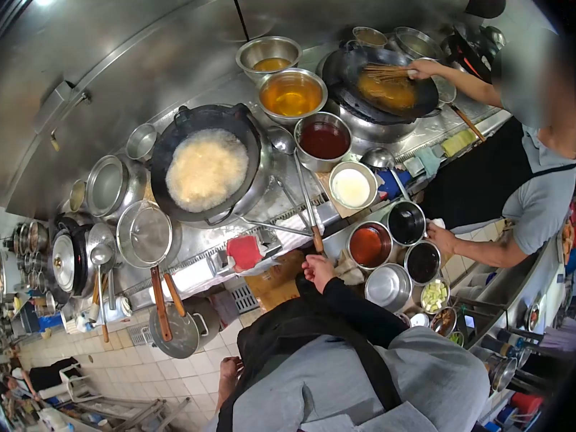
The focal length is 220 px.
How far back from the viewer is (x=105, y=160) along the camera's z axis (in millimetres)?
801

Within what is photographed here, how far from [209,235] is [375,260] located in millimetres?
669

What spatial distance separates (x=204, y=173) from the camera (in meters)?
0.765

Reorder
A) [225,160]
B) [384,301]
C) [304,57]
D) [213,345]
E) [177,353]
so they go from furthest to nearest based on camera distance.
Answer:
1. [213,345]
2. [304,57]
3. [177,353]
4. [225,160]
5. [384,301]

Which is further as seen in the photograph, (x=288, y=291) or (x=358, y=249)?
(x=288, y=291)

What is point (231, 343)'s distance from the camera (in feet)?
4.664

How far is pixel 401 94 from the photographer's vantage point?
76.7 centimetres

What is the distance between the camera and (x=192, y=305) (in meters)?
0.913

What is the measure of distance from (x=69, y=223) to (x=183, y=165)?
91.1 cm

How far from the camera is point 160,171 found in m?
0.734

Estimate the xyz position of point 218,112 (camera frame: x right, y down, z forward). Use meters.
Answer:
(-0.266, -0.407, 0.774)

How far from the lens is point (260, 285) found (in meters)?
1.469

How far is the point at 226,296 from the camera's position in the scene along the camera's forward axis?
1.447 m

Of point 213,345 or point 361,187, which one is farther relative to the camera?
point 213,345

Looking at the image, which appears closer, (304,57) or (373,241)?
(373,241)

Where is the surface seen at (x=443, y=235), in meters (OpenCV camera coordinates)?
(0.581, 0.071, 0.671)

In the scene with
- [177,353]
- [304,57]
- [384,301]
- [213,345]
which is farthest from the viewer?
[213,345]

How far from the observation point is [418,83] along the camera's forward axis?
0.716m

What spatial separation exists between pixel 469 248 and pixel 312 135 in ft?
2.337

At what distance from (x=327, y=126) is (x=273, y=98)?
0.254 m

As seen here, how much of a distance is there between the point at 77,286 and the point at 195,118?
1.081 metres

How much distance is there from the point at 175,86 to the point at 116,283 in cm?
109.5

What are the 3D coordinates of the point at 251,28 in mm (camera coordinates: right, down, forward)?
(-150, -878, 750)
